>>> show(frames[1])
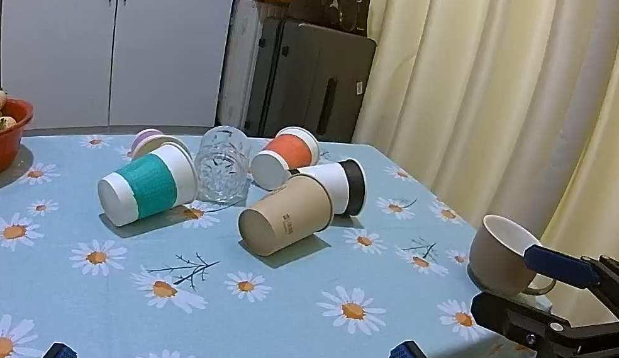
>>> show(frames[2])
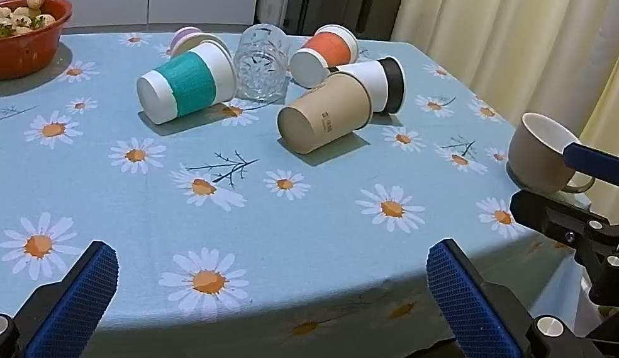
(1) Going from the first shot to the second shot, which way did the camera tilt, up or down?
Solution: down
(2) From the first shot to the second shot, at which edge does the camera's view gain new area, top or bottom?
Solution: bottom
